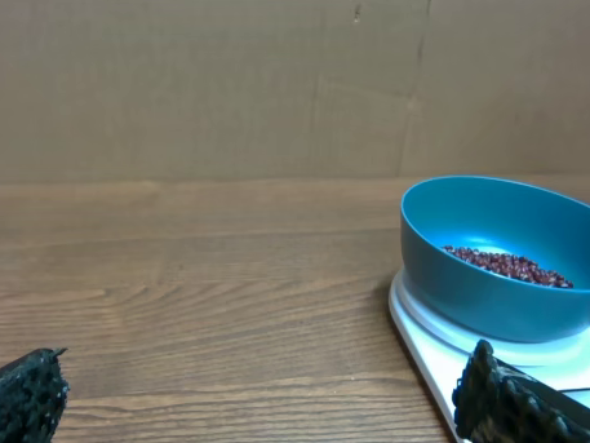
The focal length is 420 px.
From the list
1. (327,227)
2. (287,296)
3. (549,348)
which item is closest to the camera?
(549,348)

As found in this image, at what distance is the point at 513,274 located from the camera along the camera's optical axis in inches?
13.32

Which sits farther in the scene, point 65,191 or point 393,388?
point 65,191

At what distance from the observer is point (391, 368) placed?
32.2 centimetres

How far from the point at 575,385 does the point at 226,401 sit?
23.9 cm

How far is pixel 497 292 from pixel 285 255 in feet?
0.744

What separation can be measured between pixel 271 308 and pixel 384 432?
13.8 centimetres

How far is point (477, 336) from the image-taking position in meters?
0.302

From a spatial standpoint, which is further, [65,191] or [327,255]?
[65,191]

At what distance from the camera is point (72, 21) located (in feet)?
1.601

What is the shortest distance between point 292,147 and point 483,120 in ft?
0.977

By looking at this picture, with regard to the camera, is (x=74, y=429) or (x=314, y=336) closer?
(x=74, y=429)

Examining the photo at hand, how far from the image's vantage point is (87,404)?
27.1cm

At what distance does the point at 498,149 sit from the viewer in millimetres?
686

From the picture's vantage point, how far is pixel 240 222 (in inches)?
19.76

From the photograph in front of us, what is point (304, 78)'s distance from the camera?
575 millimetres

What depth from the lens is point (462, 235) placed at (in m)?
0.406

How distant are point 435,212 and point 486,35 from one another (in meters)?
0.352

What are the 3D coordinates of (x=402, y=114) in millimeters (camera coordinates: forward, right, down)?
(627, 156, -157)

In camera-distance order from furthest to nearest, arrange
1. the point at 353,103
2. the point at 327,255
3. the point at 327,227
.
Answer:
the point at 353,103, the point at 327,227, the point at 327,255

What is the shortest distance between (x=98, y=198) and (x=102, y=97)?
0.132 metres

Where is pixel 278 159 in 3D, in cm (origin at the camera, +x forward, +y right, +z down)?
(62.0, -2.6, -9.1)

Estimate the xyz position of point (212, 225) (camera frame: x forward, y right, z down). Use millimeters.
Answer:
(491, -98, 4)
